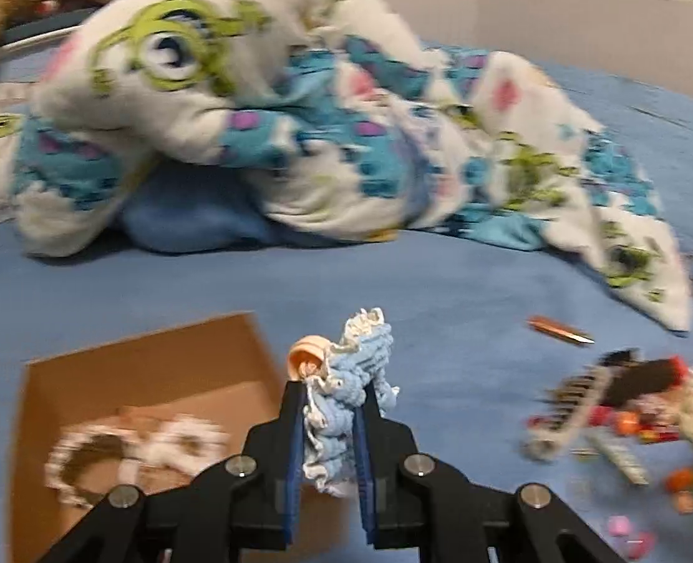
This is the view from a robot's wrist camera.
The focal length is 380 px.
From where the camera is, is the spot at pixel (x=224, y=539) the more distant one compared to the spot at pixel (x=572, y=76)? No
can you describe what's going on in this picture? a black gripper is holding a bundle of light blue and white fabric with a bit of orange, just beside an open cardboard box that has some whitish ring-shaped things in it. everything sits on a blue sheet, with a pile of small colourful odds and ends on the right. a crumpled white blanket with cartoon monsters on it lies across the back.
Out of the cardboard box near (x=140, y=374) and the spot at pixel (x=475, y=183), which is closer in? The cardboard box near (x=140, y=374)
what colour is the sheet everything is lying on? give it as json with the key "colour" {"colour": "blue"}
